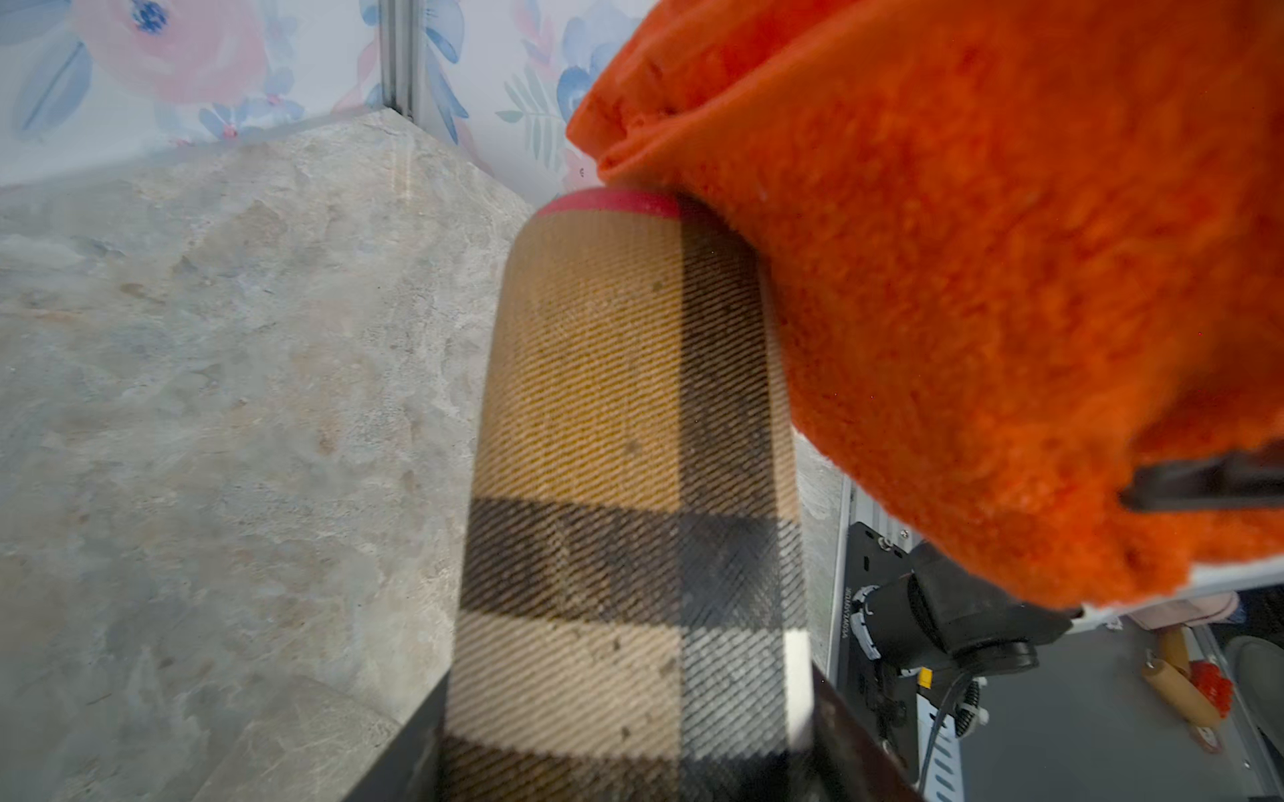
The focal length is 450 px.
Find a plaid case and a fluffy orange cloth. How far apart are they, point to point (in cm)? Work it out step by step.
Plaid case: at (630, 675), depth ≈ 6.2 cm
Fluffy orange cloth: at (996, 176), depth ≈ 5.7 cm
Offset in the image plane ≈ 7.7 cm
Depth offset = 6.2 - 5.7 = 0.5 cm
Total distance = √(offset in the image plane² + depth offset²) = √(7.7² + 0.5²) = 7.7 cm
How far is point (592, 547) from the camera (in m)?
0.065
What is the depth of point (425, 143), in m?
0.567
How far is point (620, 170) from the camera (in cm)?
8.9
